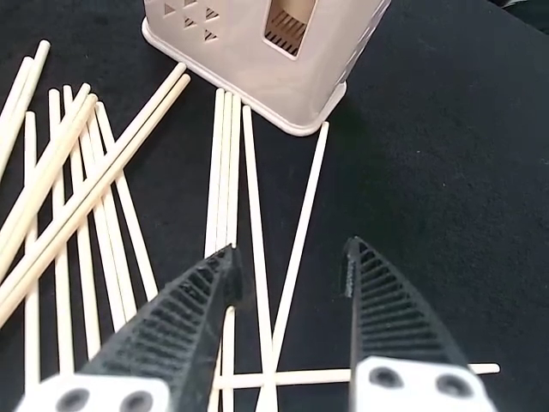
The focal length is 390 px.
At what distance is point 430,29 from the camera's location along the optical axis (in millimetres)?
309

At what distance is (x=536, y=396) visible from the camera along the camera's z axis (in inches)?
8.04

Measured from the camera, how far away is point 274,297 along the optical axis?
0.668 feet

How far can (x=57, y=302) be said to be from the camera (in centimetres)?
18.7

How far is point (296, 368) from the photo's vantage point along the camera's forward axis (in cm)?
19.2

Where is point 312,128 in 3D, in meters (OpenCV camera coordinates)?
(0.028, -0.046, 0.247)

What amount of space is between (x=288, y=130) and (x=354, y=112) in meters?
0.050

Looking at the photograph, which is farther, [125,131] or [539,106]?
[539,106]

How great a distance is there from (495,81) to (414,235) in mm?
154

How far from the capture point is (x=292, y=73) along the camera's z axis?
21.7 cm

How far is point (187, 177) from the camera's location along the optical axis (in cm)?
22.4

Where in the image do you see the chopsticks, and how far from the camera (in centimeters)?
(225, 172), 22.8 centimeters

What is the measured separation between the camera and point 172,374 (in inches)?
3.27

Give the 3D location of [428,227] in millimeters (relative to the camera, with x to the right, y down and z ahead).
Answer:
(96, 16, 235)

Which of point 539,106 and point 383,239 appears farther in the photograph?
point 539,106

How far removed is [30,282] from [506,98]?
0.330 meters

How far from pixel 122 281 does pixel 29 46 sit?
16.3 cm
